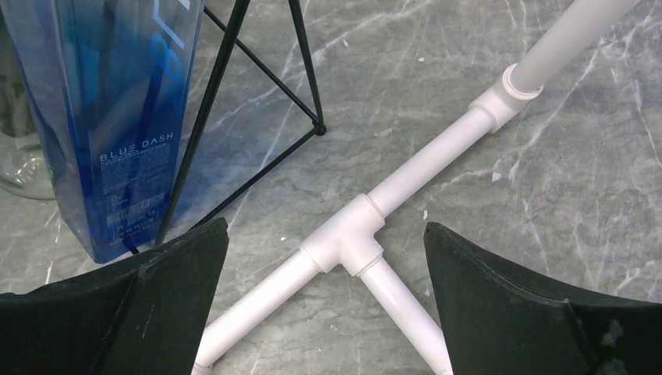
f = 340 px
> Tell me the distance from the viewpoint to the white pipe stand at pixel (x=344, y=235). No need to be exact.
27 centimetres
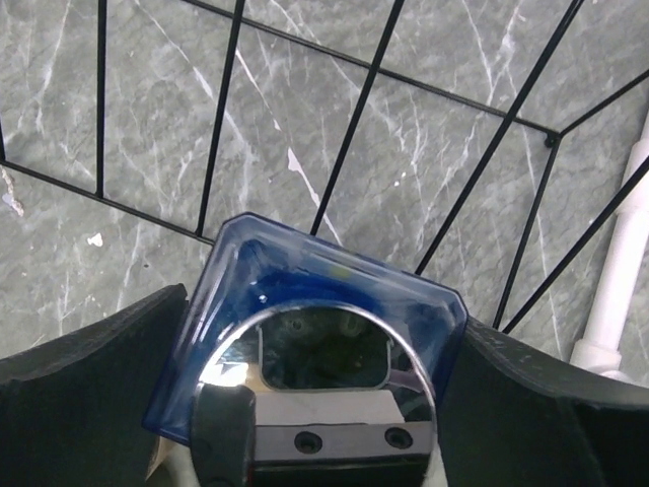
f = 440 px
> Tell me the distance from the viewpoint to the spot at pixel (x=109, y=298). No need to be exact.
35 centimetres
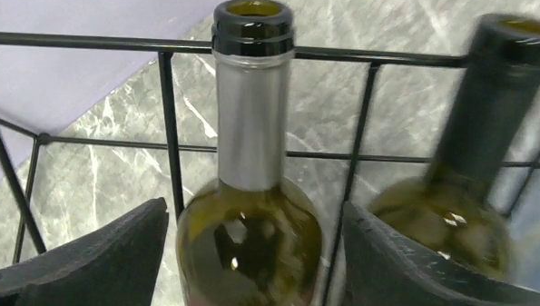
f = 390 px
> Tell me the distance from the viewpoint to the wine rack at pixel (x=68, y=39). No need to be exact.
16 centimetres
